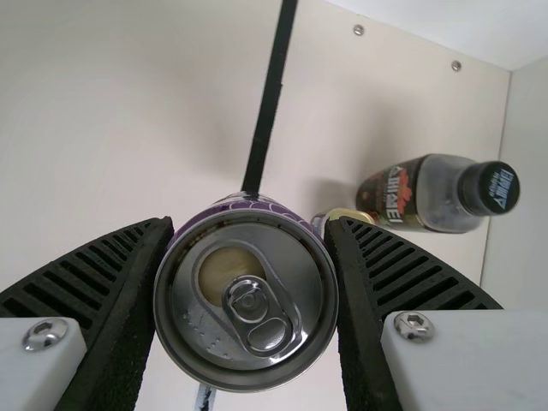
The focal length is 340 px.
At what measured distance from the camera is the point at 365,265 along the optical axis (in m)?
0.092

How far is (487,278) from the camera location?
0.418 m

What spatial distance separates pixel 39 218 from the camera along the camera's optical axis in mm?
316

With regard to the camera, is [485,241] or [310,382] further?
[485,241]

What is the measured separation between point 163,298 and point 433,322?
71mm

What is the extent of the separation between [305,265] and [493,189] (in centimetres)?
19.8

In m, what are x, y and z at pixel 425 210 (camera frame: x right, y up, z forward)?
(0.120, -0.004, 0.268)

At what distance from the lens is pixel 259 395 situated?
1.147 feet

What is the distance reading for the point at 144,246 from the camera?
0.328 feet

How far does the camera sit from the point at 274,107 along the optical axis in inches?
14.66

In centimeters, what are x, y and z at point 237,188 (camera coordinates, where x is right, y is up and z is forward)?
(-3.9, 1.7, 35.8)

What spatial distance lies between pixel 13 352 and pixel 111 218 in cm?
29.3

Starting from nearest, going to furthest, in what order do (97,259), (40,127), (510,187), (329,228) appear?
(97,259)
(329,228)
(510,187)
(40,127)

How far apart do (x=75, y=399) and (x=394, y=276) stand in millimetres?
73

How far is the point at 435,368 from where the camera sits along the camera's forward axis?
5.7 cm

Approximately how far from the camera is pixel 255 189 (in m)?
0.362

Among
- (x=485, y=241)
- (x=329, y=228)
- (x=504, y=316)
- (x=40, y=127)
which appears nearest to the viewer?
(x=504, y=316)

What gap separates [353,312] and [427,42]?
0.450 metres

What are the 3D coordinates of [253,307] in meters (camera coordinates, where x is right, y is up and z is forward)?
(-0.006, -0.029, 0.094)

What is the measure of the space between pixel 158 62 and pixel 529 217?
1.462 feet

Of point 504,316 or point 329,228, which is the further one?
point 329,228

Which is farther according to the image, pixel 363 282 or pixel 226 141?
pixel 226 141

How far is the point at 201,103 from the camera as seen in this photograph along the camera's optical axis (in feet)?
1.165
